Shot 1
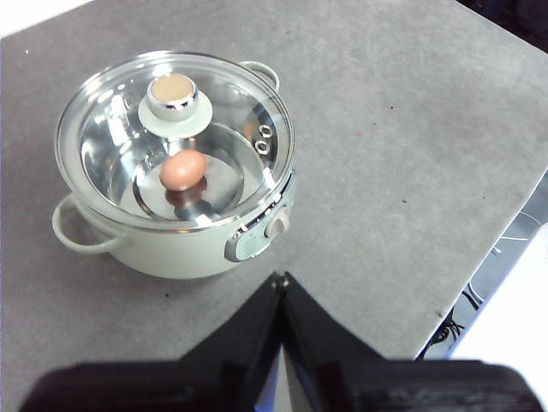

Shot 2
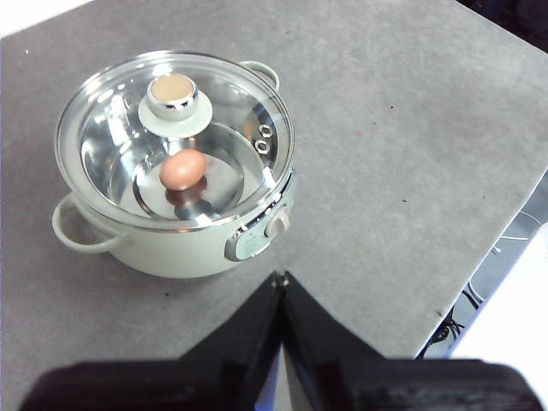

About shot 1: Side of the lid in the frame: left.
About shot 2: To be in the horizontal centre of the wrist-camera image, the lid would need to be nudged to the right.
